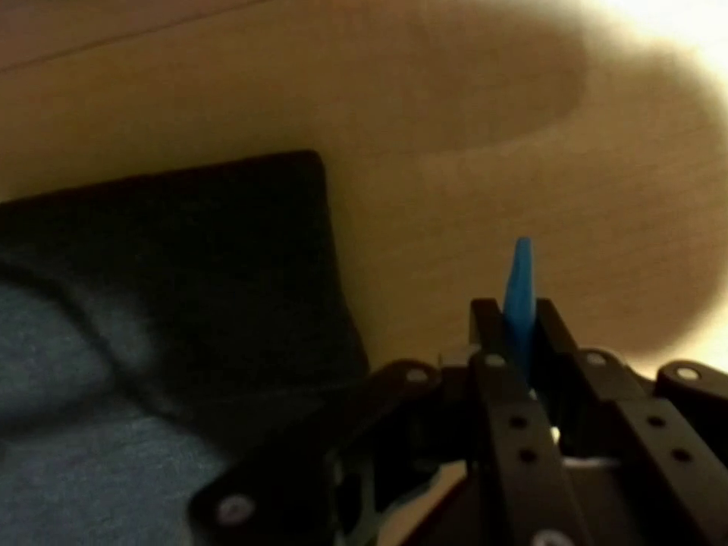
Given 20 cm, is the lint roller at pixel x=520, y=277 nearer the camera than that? yes
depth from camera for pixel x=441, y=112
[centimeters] about 20.2 cm
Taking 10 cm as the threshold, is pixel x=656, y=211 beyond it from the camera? yes
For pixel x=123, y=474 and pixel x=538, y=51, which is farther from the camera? pixel x=123, y=474
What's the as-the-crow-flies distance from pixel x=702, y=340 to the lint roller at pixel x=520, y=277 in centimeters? about 12.5 cm
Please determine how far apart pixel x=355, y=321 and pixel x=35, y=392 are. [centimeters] about 12.0 cm
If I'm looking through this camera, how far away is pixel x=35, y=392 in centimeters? about 21.4 cm
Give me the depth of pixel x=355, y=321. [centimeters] about 22.5 cm
